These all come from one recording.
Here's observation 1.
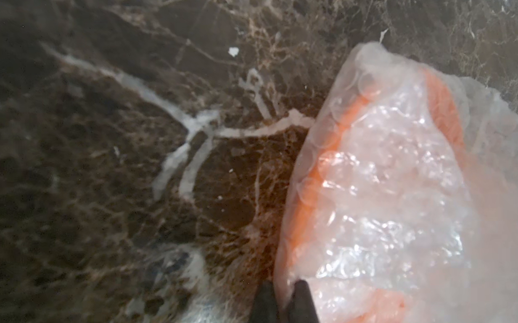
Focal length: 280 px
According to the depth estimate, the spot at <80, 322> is 87 mm from the camera.
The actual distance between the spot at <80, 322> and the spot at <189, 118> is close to 63 mm.
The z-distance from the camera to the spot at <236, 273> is 114 mm.
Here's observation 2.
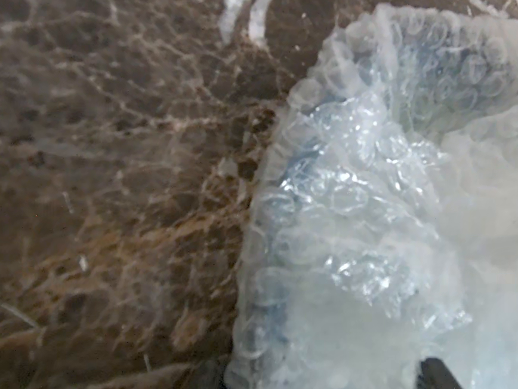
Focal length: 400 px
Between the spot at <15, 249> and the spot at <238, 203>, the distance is 47 mm.
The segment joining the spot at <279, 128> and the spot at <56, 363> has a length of 69 mm.
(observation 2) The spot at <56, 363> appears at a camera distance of 91 mm.
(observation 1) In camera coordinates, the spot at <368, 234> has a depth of 110 mm.
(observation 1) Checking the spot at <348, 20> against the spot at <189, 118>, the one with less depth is the spot at <189, 118>.
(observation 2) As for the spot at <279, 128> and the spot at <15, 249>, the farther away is the spot at <279, 128>.
